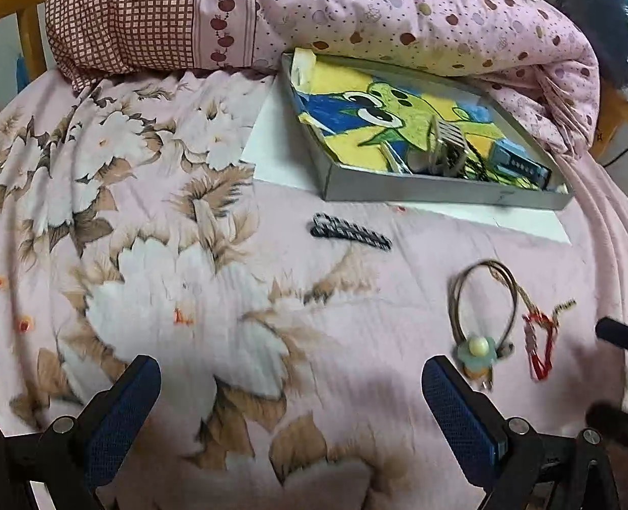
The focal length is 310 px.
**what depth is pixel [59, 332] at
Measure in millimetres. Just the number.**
113

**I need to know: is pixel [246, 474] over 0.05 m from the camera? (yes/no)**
yes

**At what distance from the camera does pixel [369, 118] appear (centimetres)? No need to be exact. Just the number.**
32

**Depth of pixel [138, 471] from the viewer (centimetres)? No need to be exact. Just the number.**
10

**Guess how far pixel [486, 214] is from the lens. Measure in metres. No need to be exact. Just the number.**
0.27

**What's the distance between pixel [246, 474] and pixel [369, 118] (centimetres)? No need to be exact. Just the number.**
34

